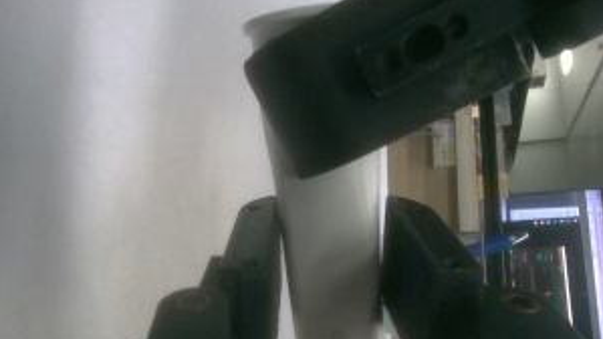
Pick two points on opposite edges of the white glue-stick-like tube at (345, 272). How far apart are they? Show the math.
Physical size ≈ 1.7 cm
Endpoints: (290, 280), (378, 268)
Apparent size = sqrt((378 - 290)^2 + (280 - 268)^2) = 89 px
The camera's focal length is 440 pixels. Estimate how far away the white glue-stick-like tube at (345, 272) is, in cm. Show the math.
Depth = focal length * physical size / apparent size = 440 * 1.7 / 89 = 8.4 cm
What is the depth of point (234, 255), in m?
0.077
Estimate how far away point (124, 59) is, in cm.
14.0
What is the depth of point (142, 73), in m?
0.148
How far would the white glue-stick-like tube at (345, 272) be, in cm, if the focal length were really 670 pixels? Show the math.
Depth = focal length * physical size / apparent size = 670 * 1.7 / 89 = 12.8 cm
